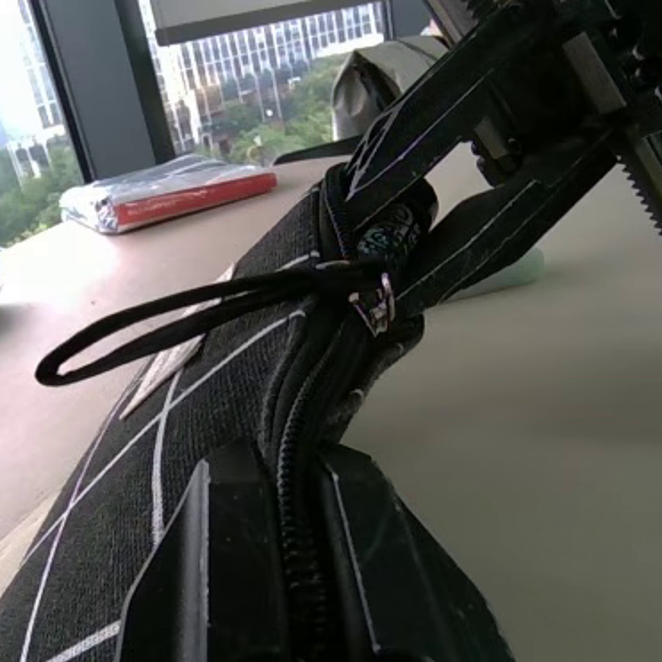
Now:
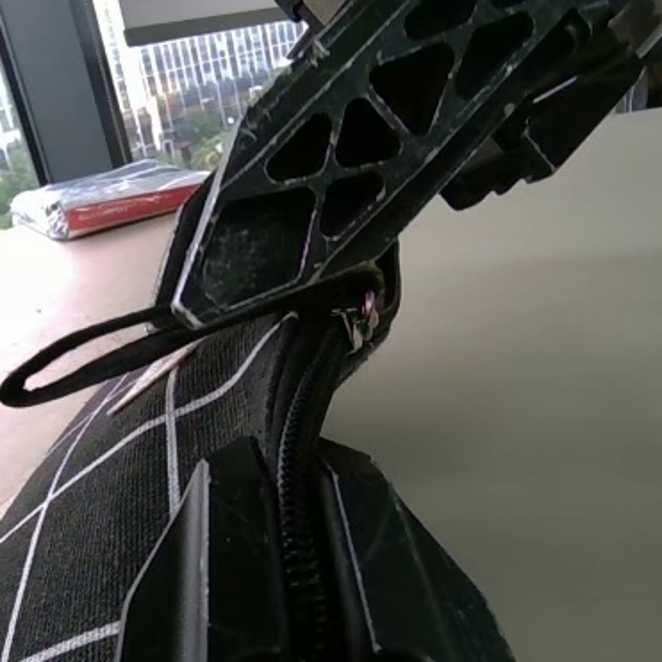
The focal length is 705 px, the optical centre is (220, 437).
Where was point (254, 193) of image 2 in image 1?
moved
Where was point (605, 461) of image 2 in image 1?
[647, 439]
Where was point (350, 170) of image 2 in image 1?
moved
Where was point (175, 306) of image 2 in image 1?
moved
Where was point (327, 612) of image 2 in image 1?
on the gripper
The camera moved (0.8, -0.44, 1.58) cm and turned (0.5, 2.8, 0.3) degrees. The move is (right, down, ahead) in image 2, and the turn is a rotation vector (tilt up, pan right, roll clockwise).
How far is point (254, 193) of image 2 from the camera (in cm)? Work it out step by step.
Same point in image 1: it moved, so can't triangulate
Depth by eye ≈ 9.5 cm
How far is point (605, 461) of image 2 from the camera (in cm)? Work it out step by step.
Same point in image 1: (647, 439)
Lens distortion: small
Without the rotation = (647, 439) rotated by (-0.5, -2.8, -0.3) degrees = (601, 443)
Parallax in y = 443 - 461 = -18 px
Pixels from centre = 443 - 437 = 6 px
Depth = (focal length × move down - pixels from centre × move ahead) / parallax = (705 × (-0.44) - 6 × 1.58) / (-18) = (-310.2 - 9.48) / (-18) = -319.68 / (-18) = 17.8 cm
